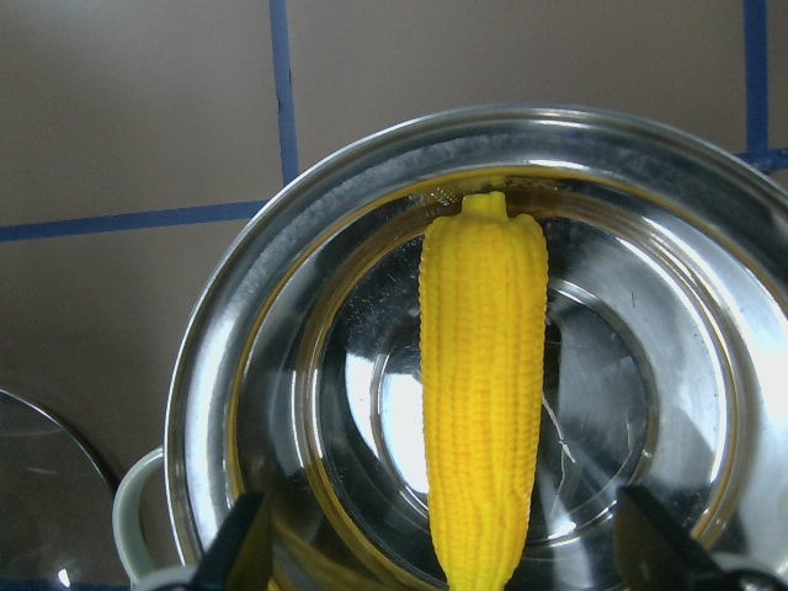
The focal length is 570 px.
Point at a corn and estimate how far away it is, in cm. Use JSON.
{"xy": [483, 282], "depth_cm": 22.3}
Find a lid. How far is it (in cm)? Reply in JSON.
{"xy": [297, 393], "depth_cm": 26.4}
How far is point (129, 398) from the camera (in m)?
0.36
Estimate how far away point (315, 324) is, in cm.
26.2
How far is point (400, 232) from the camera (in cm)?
24.8
